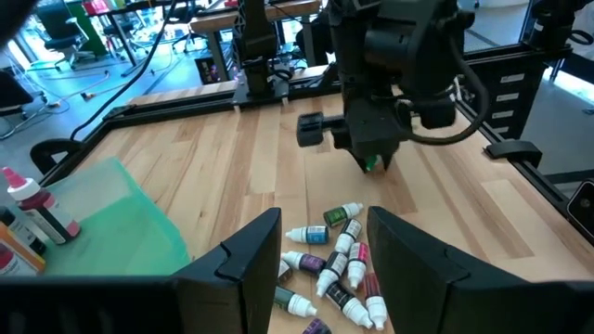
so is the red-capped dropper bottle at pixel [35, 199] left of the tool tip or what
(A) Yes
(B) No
(A)

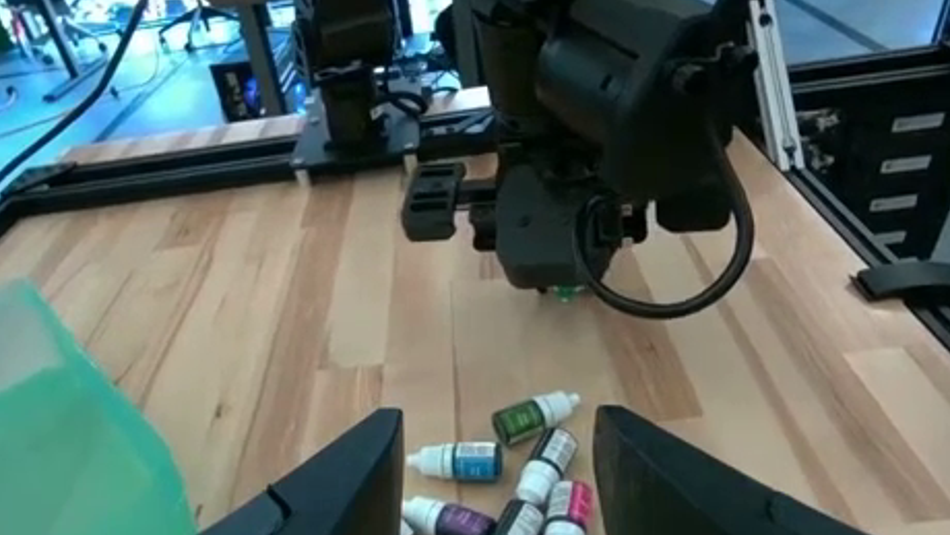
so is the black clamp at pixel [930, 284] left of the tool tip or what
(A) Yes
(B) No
(B)

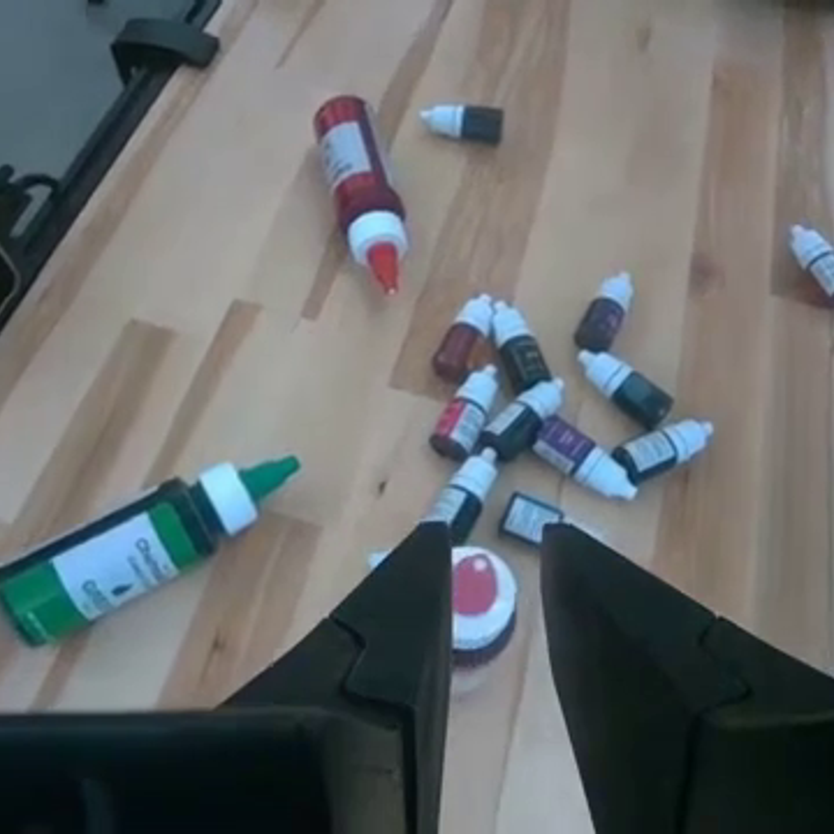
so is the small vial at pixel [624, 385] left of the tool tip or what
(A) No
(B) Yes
(A)

